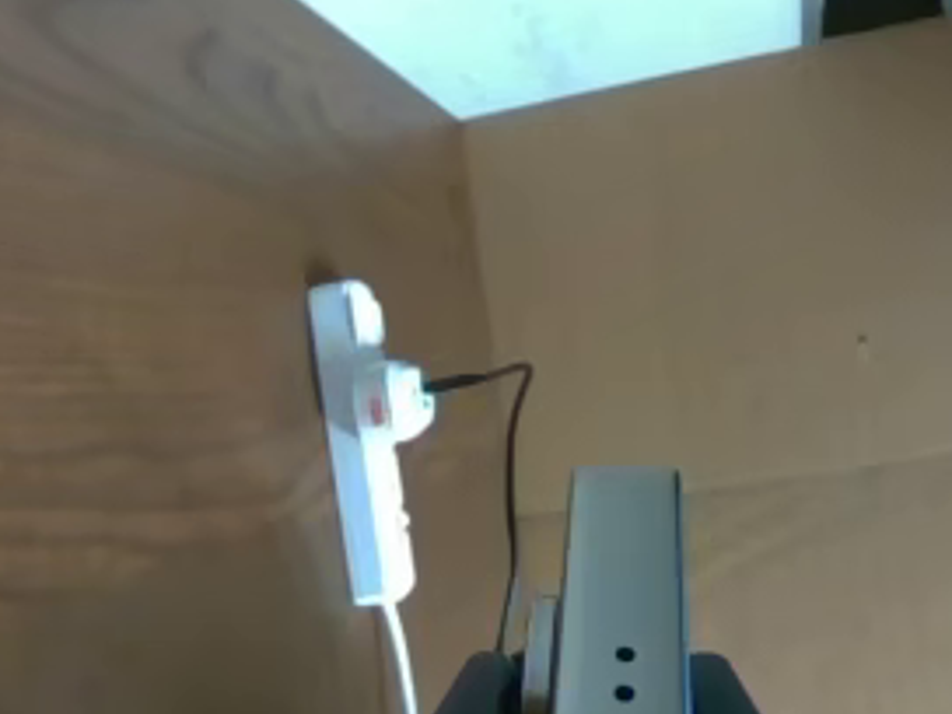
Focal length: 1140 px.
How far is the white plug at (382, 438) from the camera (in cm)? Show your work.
Real size ≈ 20.6 cm
Edges: (358, 282), (407, 593)
Apparent size = √((407 - 358)² + (593 - 282)²) = 315 px
Distance = focal length × real size / apparent size = 1140 × 20.6 / 315 = 74.6 cm
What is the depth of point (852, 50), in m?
1.090
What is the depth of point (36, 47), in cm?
49.3
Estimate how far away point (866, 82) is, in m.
1.084
